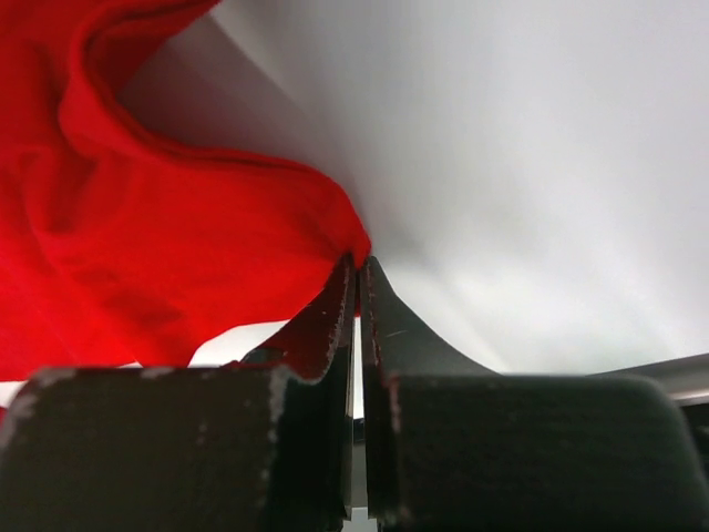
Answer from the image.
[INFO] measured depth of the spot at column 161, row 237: 6.5 in
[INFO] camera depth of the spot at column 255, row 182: 5.6 in
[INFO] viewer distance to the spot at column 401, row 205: 5.4 in
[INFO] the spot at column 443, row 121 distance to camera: 4.6 in
